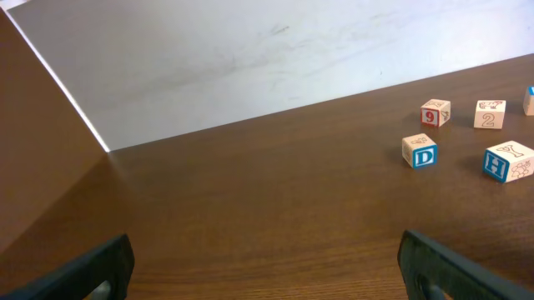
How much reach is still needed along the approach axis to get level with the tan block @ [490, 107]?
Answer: The tan block @ [490, 107] lies ahead of the gripper tips, along the gripper axis, by 28.1 cm.
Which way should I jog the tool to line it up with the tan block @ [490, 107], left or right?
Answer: For alignment with the tan block @ [490, 107], the direction of travel is right.
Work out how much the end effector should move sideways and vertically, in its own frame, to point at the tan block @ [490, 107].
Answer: The sideways and vertical offset from the gripper's axis to the tan block @ [490, 107] is 30.0 cm to the right and 3.5 cm down.
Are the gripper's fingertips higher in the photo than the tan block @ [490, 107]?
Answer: No.
